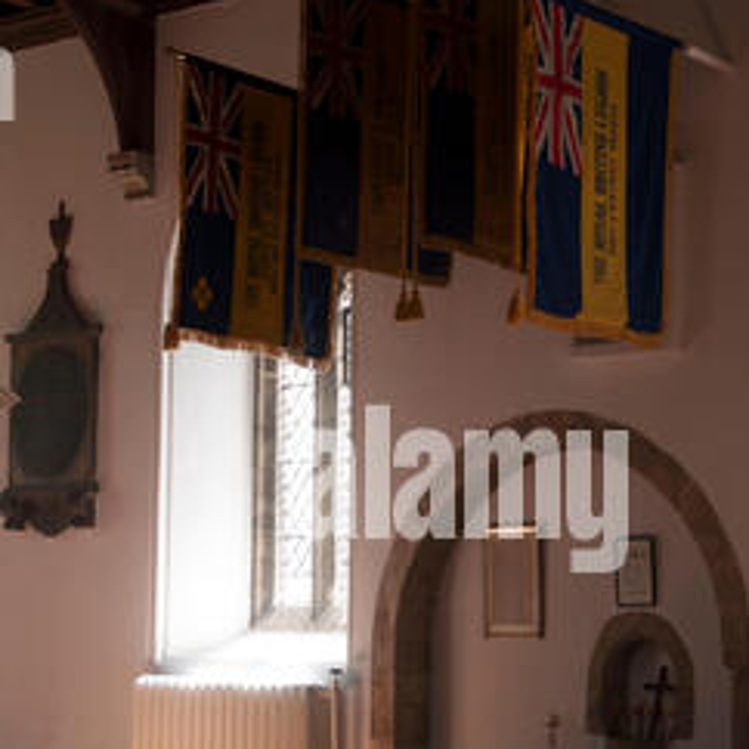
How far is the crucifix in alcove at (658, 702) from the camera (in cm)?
814.8
